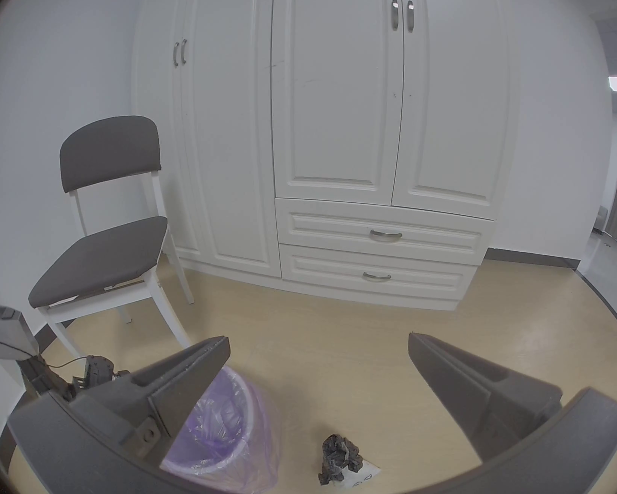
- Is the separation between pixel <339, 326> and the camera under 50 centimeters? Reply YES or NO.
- NO
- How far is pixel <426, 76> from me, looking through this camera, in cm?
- Pixel <426, 76> has a depth from the camera of 37.6 centimeters.
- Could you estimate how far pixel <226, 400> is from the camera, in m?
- Measured from the camera, pixel <226, 400> is 0.352 meters away.
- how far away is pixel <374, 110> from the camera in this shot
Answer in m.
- From where the picture was taken, pixel <374, 110> is about 0.469 meters away.
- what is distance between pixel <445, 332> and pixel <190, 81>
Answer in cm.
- The distance of pixel <445, 332> from pixel <190, 81> is about 140.3 centimeters.
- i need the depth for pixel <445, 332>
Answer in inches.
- From the lens, pixel <445, 332> is about 25.4 inches away.
